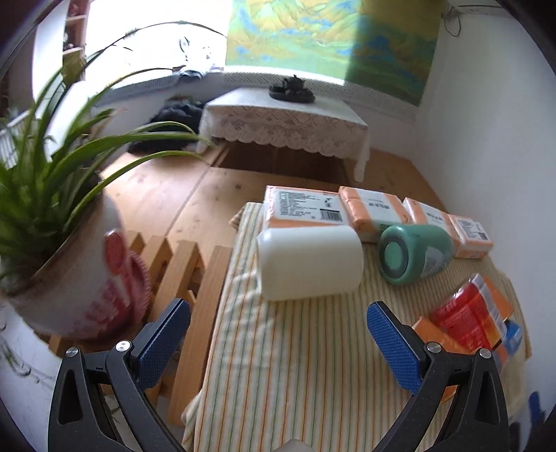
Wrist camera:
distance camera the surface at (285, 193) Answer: 0.292m
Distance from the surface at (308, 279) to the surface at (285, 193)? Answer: 0.137m
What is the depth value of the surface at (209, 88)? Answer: 1.259m
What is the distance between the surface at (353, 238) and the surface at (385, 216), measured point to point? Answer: 0.117m
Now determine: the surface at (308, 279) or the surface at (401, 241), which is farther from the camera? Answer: The surface at (401, 241)
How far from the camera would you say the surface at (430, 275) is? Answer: 0.232m
